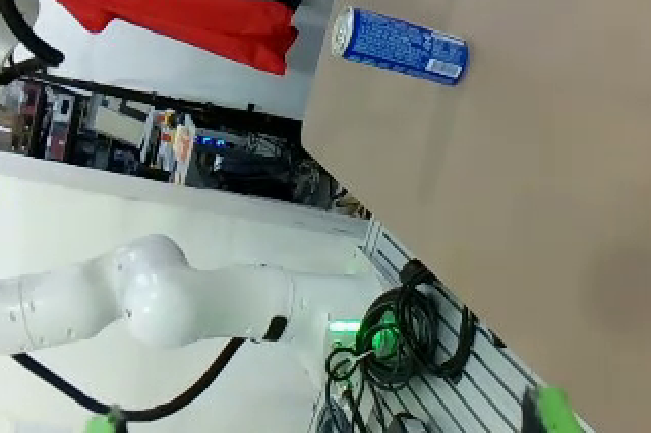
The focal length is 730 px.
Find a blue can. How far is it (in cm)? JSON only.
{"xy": [373, 39], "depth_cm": 69.6}
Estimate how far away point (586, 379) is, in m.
0.493
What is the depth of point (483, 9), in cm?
71.8
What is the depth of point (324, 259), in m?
2.328
